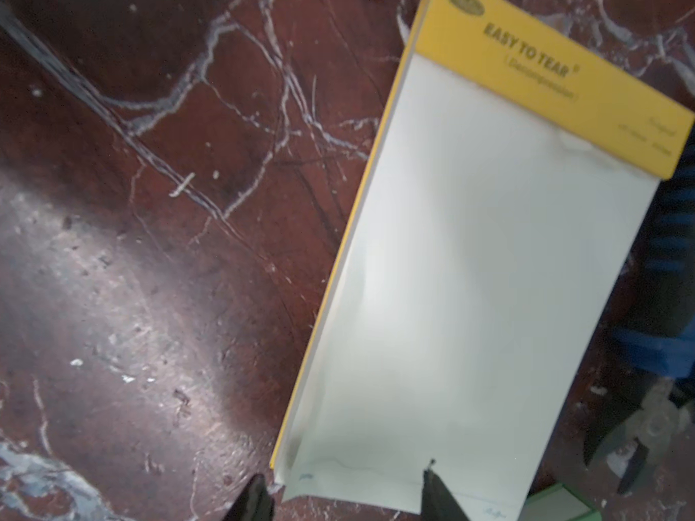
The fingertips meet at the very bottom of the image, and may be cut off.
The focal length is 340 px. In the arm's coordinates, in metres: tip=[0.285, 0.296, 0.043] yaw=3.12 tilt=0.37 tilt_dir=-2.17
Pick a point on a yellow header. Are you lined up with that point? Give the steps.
Yellow header: at (481, 38)
Spot straight below the gripper: (335, 457)
Offset right in the picture ~ 0.041 m
Offset up in the picture ~ 0.115 m
Picture right, in the arm's axes = (cos(yaw), sin(yaw)) = (cos(3.12), sin(3.12)) = (-1.000, 0.022)
Picture up, in the arm's axes = (-sin(yaw), cos(yaw)) = (-0.022, -1.000)
Move = offset right * picture right + offset up * picture up = 0.041 * (-1.000, 0.022) + 0.115 * (-0.022, -1.000) = (-0.044, -0.114) m
Target = tip + move = (0.285, 0.296) + (-0.044, -0.114) = (0.241, 0.182) m
Length of the move = sqrt((-0.044)**2 + (-0.114)**2) = 0.122 m
Lined up (within 0.02 m)? 0.122 >= 0.02, so no
